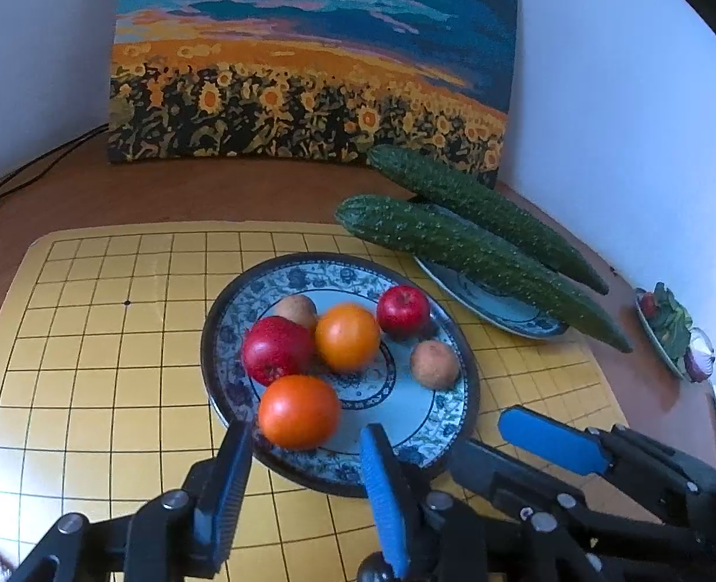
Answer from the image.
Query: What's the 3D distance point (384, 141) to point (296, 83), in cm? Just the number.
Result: 12.1
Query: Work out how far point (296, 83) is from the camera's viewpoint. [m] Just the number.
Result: 0.325
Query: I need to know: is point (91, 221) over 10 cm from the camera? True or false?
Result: true
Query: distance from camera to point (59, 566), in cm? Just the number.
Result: 3.4
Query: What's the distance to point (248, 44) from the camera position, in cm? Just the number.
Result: 28.5
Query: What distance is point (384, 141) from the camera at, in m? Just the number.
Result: 0.393
